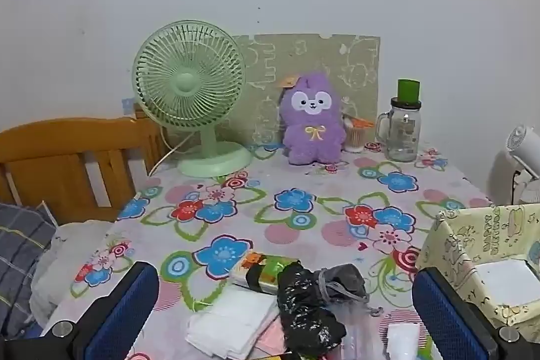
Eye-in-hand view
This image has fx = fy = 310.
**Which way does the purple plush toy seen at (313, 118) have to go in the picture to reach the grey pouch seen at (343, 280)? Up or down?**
down

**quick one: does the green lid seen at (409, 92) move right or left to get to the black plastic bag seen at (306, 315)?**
left

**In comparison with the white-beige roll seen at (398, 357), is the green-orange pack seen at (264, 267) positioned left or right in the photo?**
left

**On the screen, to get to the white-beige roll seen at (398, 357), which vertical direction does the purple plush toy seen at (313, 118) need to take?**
down

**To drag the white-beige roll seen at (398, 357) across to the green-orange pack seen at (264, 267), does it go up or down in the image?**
up

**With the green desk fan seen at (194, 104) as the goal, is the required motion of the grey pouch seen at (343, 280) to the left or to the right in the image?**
left

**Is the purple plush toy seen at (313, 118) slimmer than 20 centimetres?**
yes

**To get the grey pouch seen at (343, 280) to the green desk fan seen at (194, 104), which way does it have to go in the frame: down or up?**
up

